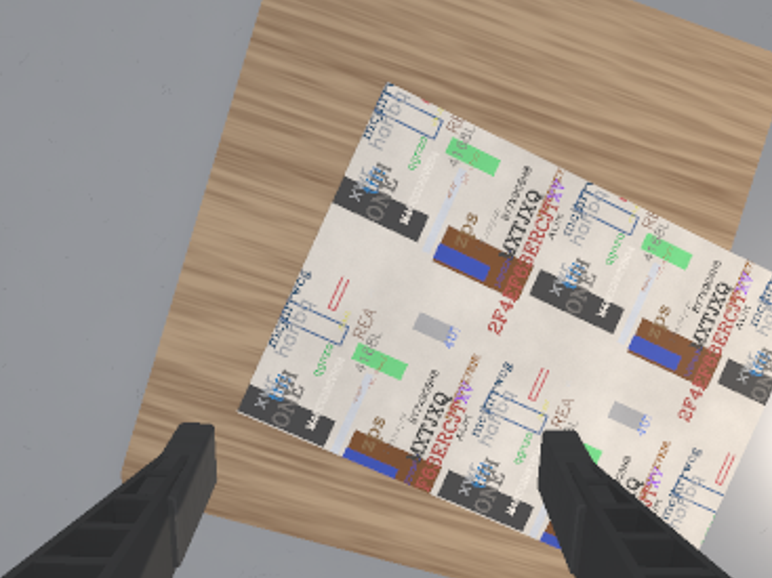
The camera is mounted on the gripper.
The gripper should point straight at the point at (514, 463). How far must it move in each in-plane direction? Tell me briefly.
8.0 centimetres to the right and 12.4 centimetres down, roughly.

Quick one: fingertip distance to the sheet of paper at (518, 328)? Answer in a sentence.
The sheet of paper is 25.6 centimetres away.

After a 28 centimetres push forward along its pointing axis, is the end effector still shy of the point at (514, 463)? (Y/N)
N

